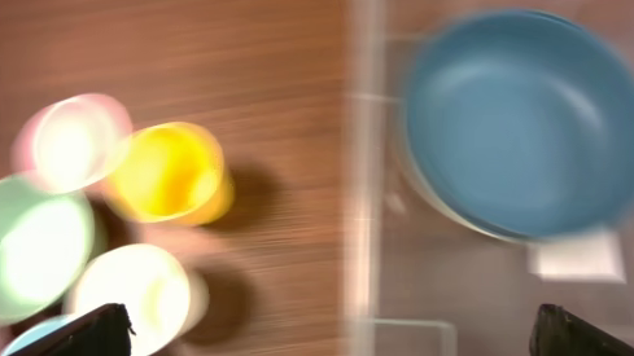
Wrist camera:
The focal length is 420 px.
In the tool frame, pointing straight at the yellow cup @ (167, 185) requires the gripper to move down.
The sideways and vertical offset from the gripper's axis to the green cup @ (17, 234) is 291 mm to the left and 146 mm down.
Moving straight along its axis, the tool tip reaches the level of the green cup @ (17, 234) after 249 mm.
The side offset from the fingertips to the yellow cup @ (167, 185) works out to 145 mm to the left.
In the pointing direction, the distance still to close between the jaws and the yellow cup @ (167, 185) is 255 mm.
